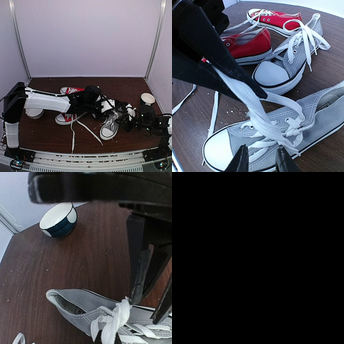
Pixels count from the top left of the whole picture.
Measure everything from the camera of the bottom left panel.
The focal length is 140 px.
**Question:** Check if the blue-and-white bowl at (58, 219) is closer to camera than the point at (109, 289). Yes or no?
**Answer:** no

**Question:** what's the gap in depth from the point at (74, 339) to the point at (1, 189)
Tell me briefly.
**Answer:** Relative to the point at (74, 339), the point at (1, 189) is further back by 26.3 cm.

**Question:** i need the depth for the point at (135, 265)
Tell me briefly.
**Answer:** The point at (135, 265) is at a depth of 10.1 cm.

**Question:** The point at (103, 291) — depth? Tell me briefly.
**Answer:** The point at (103, 291) appears at a camera distance of 24.7 cm.

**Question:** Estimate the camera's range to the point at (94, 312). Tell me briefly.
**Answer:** From the lens, the point at (94, 312) is about 16.5 cm away.

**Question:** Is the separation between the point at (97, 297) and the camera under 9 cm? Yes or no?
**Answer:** no

